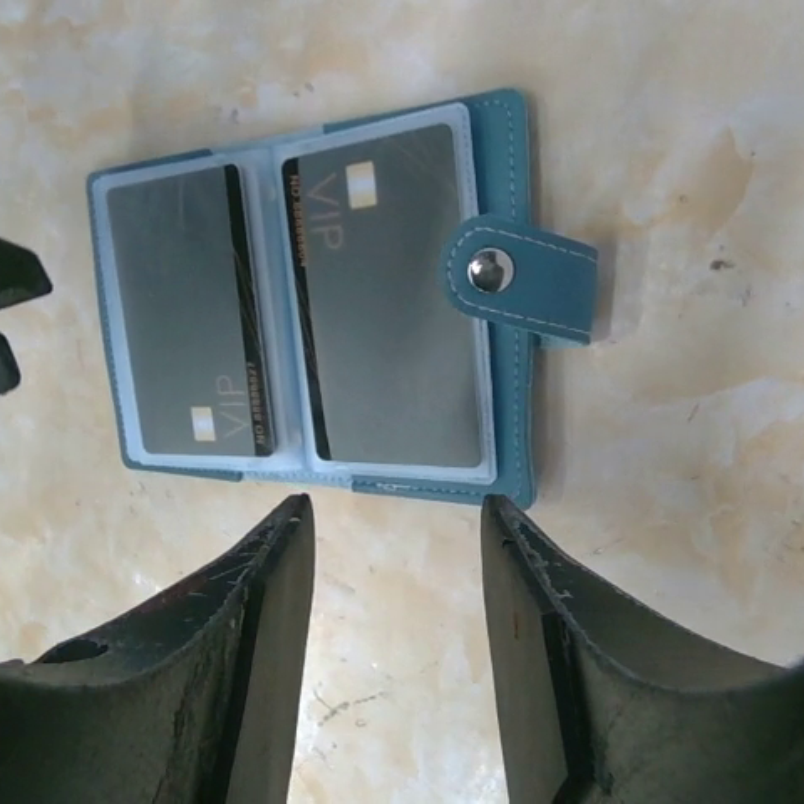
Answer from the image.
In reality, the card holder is 4.0 in wide.
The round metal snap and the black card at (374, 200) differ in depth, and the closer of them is the round metal snap.
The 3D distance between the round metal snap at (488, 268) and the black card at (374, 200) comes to 1.8 in.
